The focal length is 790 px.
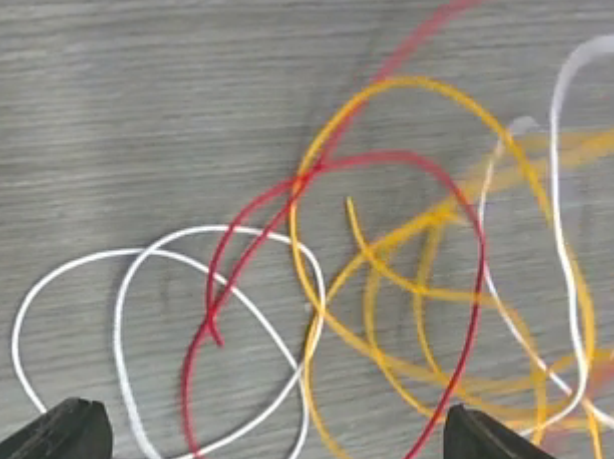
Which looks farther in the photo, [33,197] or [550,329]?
[550,329]

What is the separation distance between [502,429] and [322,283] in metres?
0.16

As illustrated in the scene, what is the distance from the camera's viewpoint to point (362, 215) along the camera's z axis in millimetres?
289

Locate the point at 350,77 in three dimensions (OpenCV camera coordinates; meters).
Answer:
(0.015, -0.053, 0.285)

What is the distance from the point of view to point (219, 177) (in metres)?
0.27

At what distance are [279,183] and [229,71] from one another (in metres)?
0.04

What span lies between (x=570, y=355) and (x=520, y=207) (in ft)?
0.22

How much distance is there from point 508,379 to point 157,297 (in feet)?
0.48

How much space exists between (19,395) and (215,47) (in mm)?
131

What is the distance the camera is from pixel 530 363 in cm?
32.0

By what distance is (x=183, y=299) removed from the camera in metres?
0.27

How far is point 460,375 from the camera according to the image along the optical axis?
1.010 feet

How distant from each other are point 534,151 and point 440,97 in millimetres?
47

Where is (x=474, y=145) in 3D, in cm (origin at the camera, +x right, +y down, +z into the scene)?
(6.3, -3.1, 30.5)

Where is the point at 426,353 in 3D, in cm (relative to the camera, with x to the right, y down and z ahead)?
(4.6, 4.8, 30.2)

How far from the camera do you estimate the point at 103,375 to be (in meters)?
0.26

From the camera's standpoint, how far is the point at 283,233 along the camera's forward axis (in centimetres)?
27.8

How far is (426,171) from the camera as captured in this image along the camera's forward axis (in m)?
0.30

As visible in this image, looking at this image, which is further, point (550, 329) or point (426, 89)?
point (550, 329)

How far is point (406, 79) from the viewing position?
11.53 inches

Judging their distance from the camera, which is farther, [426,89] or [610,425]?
[610,425]

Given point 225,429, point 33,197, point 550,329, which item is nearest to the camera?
point 33,197

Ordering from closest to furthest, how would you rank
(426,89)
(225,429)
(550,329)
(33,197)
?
1. (33,197)
2. (225,429)
3. (426,89)
4. (550,329)
